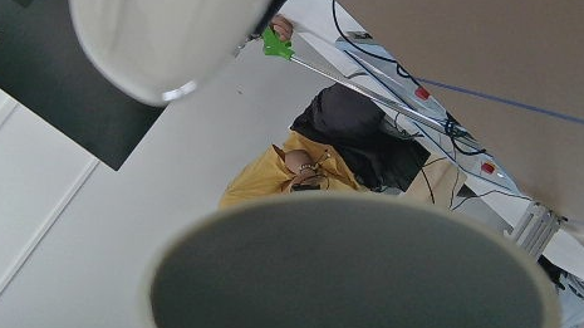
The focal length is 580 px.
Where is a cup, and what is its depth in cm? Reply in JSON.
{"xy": [308, 298], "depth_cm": 15.6}
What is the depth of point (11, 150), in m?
2.438
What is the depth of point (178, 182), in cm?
277.4
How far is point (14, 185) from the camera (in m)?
2.467
